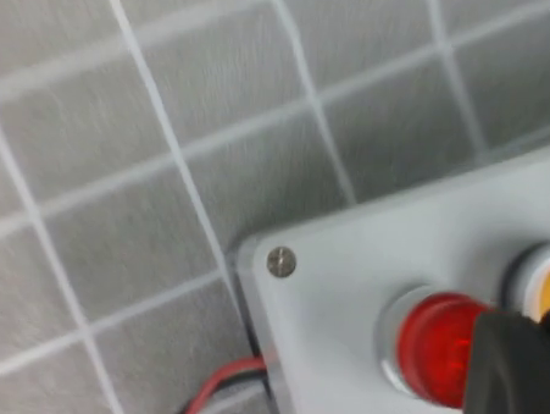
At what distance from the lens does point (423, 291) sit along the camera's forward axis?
0.564 ft

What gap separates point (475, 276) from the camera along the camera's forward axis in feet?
0.591

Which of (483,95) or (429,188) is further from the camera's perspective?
(483,95)

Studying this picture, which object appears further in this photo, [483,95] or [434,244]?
[483,95]

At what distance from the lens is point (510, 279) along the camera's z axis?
0.179 meters

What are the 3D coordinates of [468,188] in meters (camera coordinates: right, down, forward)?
(0.046, -0.004, 0.180)

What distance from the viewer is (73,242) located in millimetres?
229

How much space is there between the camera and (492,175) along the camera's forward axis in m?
0.181

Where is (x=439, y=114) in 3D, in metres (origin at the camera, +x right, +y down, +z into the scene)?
(0.055, -0.031, 0.250)

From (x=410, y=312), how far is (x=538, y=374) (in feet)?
0.224

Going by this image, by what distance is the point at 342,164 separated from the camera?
0.801ft

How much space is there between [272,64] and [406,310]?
0.346 ft

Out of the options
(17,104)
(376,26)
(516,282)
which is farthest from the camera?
(376,26)

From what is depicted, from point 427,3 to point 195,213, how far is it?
0.104 m

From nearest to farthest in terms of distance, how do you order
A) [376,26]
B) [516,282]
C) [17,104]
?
[516,282]
[17,104]
[376,26]

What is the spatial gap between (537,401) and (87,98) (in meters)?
0.175

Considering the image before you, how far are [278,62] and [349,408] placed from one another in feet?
0.379

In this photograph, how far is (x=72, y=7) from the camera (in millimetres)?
228

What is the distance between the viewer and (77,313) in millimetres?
230

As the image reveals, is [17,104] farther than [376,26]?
No

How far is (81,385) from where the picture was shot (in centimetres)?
23.0

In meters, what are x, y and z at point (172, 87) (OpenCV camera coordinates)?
(-0.033, -0.038, 0.234)

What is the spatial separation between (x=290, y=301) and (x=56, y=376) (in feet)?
0.313
